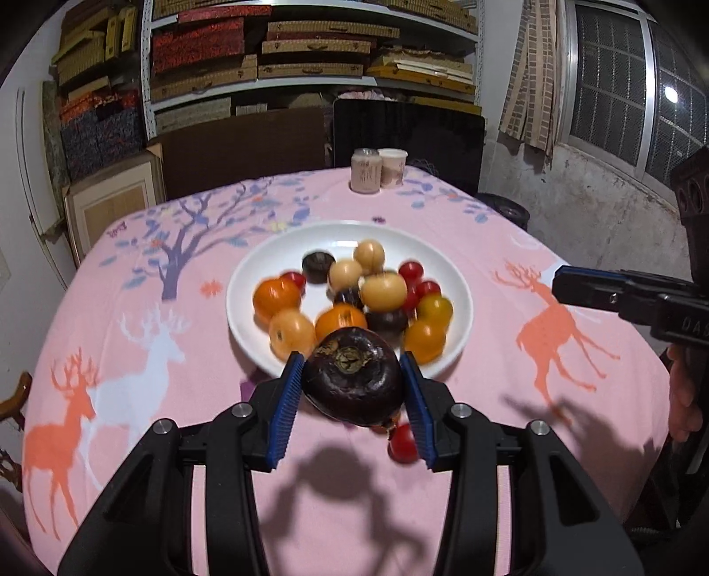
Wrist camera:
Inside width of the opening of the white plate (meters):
0.25
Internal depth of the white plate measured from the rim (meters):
0.03
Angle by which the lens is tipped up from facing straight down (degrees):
49
